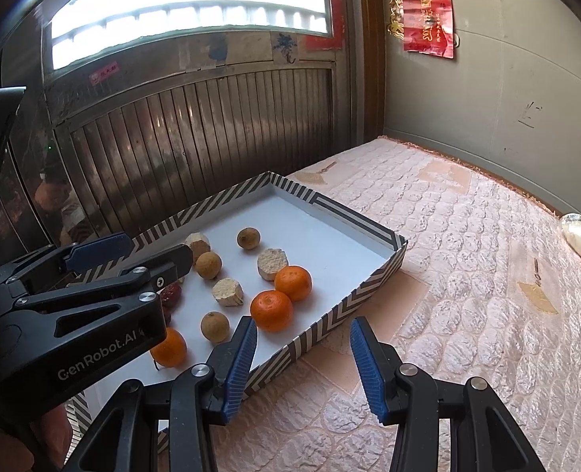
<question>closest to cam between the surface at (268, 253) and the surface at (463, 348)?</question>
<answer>Of the surface at (268, 253) and the surface at (463, 348), the one in front from the camera's view is the surface at (463, 348).</answer>
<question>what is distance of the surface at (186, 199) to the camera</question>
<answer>The surface at (186, 199) is at a depth of 42.1 cm.</answer>
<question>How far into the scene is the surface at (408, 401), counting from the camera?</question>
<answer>The depth of the surface at (408, 401) is 5.5 cm.</answer>
